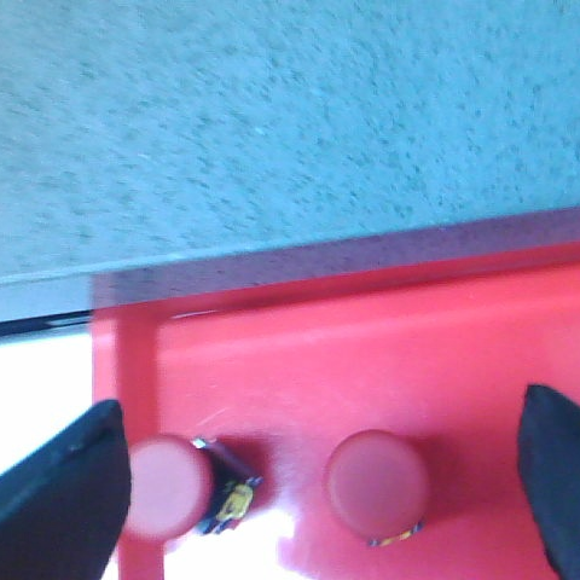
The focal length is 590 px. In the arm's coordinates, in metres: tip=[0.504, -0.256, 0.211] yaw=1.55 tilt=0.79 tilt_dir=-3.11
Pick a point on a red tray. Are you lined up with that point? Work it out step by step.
Red tray: at (424, 353)
Where the gripper would land if lowered vertically: (349, 490)
Offset right in the image ≈ 0.040 m
Offset up in the image ≈ 0.071 m
Image right, in the arm's axes = (cos(yaw), sin(yaw)) = (cos(1.55), sin(1.55)) = (0.021, 1.000)
Image up, in the arm's axes = (-sin(yaw), cos(yaw)) = (-1.000, 0.021)
Move = offset right × image right + offset up × image up = 0.040 × (0.021, 1.000) + 0.071 × (-1.000, 0.021) = (-0.070, 0.041) m
New position = tip + move = (0.504, -0.256) + (-0.070, 0.041) = (0.434, -0.215) m
Length of the move = √((-0.070)² + 0.041²) = 0.081 m
Lined up (within 0.02 m)? 0.081 ≥ 0.02, so no
